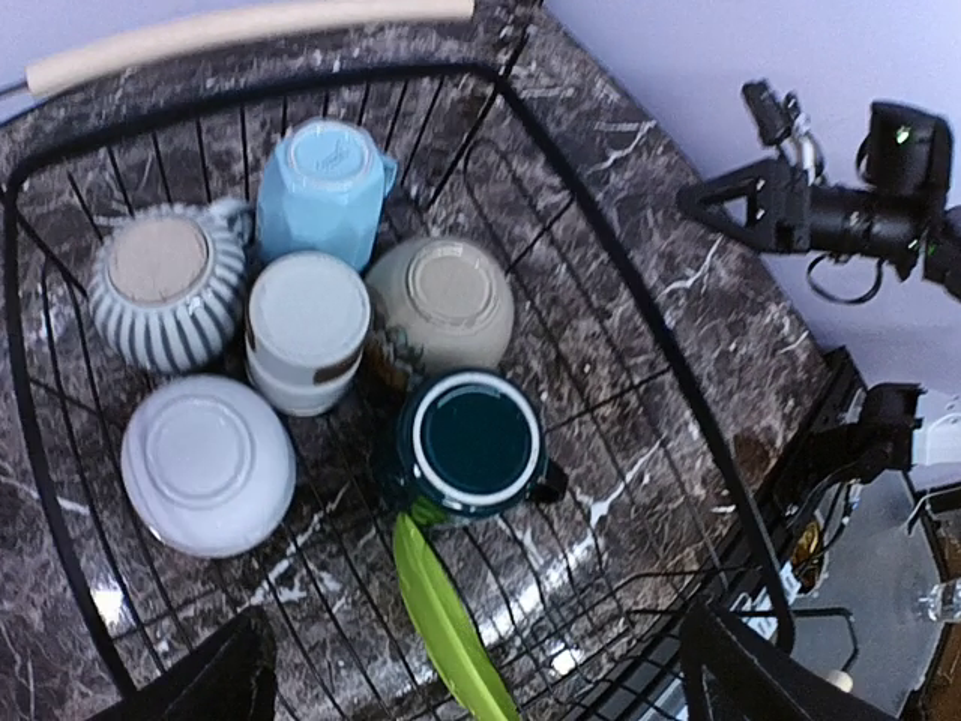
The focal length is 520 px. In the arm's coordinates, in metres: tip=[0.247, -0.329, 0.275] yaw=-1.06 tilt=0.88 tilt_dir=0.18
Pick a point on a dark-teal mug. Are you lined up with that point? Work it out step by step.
Dark-teal mug: at (475, 448)
Going straight down, the gripper lands at: (339, 588)
Offset right in the picture ≈ 0.055 m
Offset up in the picture ≈ 0.076 m
Picture right, in the arm's axes = (cos(yaw), sin(yaw)) = (cos(-1.06), sin(-1.06)) = (0.489, -0.872)
Picture up, in the arm's axes = (-sin(yaw), cos(yaw)) = (0.872, 0.489)
Move = offset right · picture right + offset up · picture up = 0.055 · (0.489, -0.872) + 0.076 · (0.872, 0.489) = (0.093, -0.011) m
Goal = tip + move = (0.247, -0.329) + (0.093, -0.011) = (0.340, -0.340) m
Distance to move = √(0.093² + (-0.011)²) = 0.094 m
Lined up (within 0.02 m)? 0.094 ≥ 0.02, so no
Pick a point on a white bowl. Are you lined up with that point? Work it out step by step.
White bowl: at (206, 463)
Going straight down, the gripper lands at: (339, 588)
Offset right in the picture ≈ -0.082 m
Offset up in the picture ≈ 0.062 m
Picture right, in the arm's axes = (cos(yaw), sin(yaw)) = (cos(-1.06), sin(-1.06)) = (0.489, -0.872)
Picture up, in the arm's axes = (-sin(yaw), cos(yaw)) = (0.872, 0.489)
Move = offset right · picture right + offset up · picture up = -0.082 · (0.489, -0.872) + 0.062 · (0.872, 0.489) = (0.014, 0.102) m
Goal = tip + move = (0.247, -0.329) + (0.014, 0.102) = (0.261, -0.227) m
Distance to move = √(0.014² + 0.102²) = 0.103 m
Lined up (within 0.02 m)? 0.103 ≥ 0.02, so no
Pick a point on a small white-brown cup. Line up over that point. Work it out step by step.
Small white-brown cup: at (310, 331)
Going straight down, the gripper lands at: (339, 588)
Offset right in the picture ≈ -0.034 m
Offset up in the picture ≈ 0.129 m
Picture right, in the arm's axes = (cos(yaw), sin(yaw)) = (cos(-1.06), sin(-1.06)) = (0.489, -0.872)
Picture up, in the arm's axes = (-sin(yaw), cos(yaw)) = (0.872, 0.489)
Move = offset right · picture right + offset up · picture up = -0.034 · (0.489, -0.872) + 0.129 · (0.872, 0.489) = (0.096, 0.093) m
Goal = tip + move = (0.247, -0.329) + (0.096, 0.093) = (0.343, -0.236) m
Distance to move = √(0.096² + 0.093²) = 0.134 m
Lined up before moving (within 0.02 m)? 0.134 ≥ 0.02, so no
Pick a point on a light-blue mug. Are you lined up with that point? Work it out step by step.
Light-blue mug: at (323, 190)
Going straight down, the gripper lands at: (339, 588)
Offset right in the picture ≈ -0.039 m
Offset up in the picture ≈ 0.197 m
Picture right, in the arm's axes = (cos(yaw), sin(yaw)) = (cos(-1.06), sin(-1.06)) = (0.489, -0.872)
Picture up, in the arm's axes = (-sin(yaw), cos(yaw)) = (0.872, 0.489)
Move = offset right · picture right + offset up · picture up = -0.039 · (0.489, -0.872) + 0.197 · (0.872, 0.489) = (0.153, 0.130) m
Goal = tip + move = (0.247, -0.329) + (0.153, 0.130) = (0.400, -0.199) m
Distance to move = √(0.153² + 0.130²) = 0.201 m
Lined up (within 0.02 m)? 0.201 ≥ 0.02, so no
